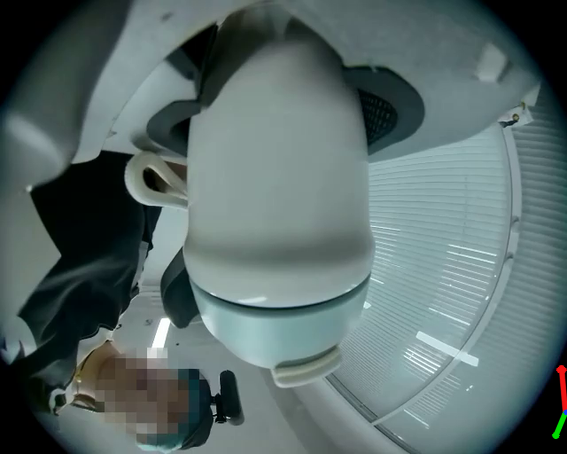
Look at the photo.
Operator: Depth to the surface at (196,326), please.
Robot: 6.7 feet
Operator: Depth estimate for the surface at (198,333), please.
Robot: 6.2 feet
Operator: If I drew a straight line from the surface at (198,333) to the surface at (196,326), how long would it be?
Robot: 0.6 feet
